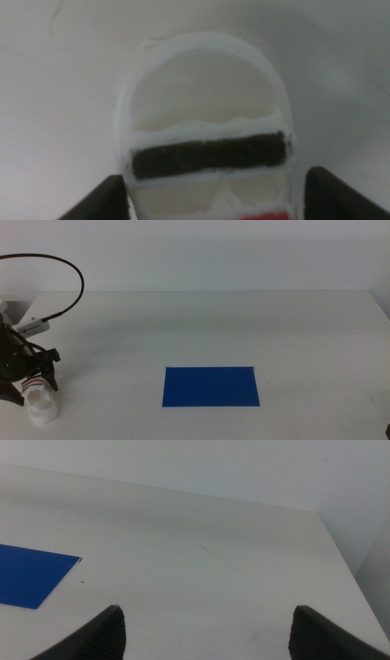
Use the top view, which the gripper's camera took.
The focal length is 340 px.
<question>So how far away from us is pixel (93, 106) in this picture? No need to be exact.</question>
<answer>109 mm.</answer>
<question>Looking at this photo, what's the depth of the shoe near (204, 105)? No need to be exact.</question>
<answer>92 mm.</answer>
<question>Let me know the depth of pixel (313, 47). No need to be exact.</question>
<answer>106 mm.</answer>
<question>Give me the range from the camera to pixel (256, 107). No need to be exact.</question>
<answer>92 mm.</answer>
